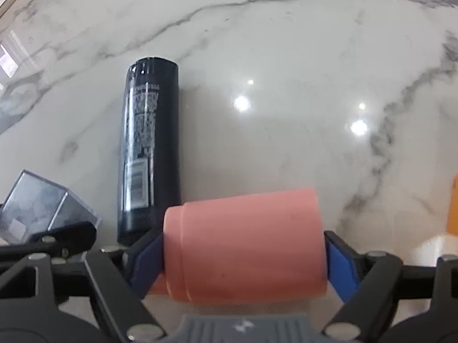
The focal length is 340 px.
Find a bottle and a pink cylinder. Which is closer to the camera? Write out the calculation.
Bottle: pixel (148, 185), depth: about 17.9 cm
Pink cylinder: pixel (250, 248), depth: about 13.1 cm
Comparison: 13.1 < 17.9
Closer to the camera: pink cylinder
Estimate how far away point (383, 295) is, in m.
0.076
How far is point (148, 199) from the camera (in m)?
0.175
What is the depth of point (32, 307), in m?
0.061
